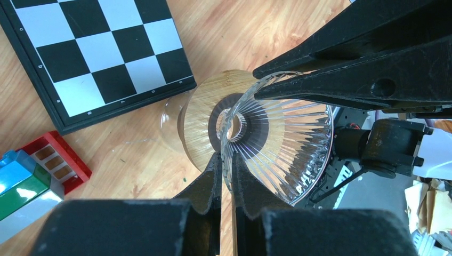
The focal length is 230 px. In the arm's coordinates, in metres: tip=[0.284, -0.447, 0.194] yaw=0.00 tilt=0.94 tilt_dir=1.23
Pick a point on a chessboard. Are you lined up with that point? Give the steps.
Chessboard: pixel (98, 47)
Going straight down, the gripper lands at: (206, 150)
Gap right in the image ≈ -0.087 m
Gap up in the image ≈ 0.101 m
Image right, in the arm's axes = (cos(yaw), sin(yaw)) = (cos(0.00), sin(0.00)) = (1.000, 0.000)
Image up, in the arm's axes = (-sin(yaw), cos(yaw)) = (0.000, 1.000)
Move = gap right × image right + gap up × image up = -0.087 × (1.000, 0.000) + 0.101 × (0.000, 1.000) = (-0.087, 0.101) m
Target = tip + move = (0.284, -0.447) + (-0.087, 0.101) = (0.197, -0.346) m
Length of the move = √((-0.087)² + 0.101²) = 0.133 m
Lined up (within 0.02 m)? 0.133 ≥ 0.02, so no
